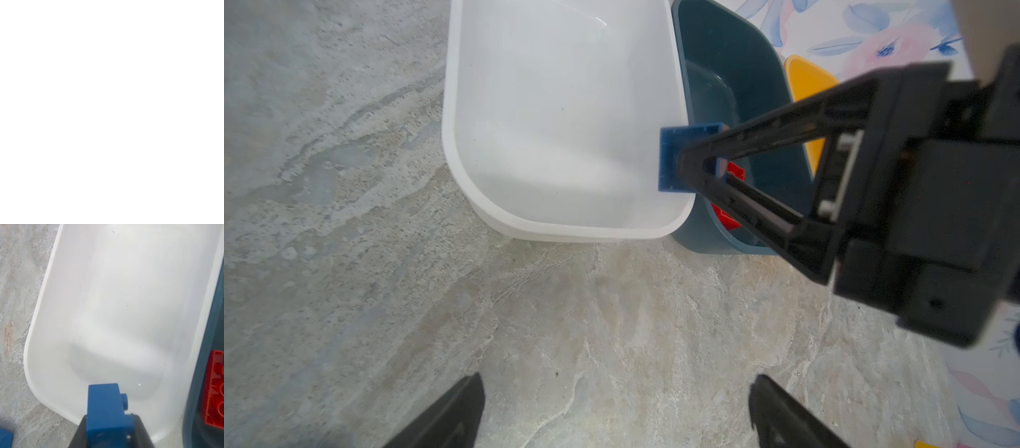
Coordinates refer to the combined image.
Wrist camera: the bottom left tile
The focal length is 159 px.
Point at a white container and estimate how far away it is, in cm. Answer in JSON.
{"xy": [129, 290], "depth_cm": 20.7}
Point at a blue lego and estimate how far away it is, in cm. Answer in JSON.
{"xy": [107, 412], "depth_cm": 8.0}
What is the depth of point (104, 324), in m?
0.214
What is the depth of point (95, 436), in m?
0.073
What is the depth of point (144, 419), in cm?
14.9
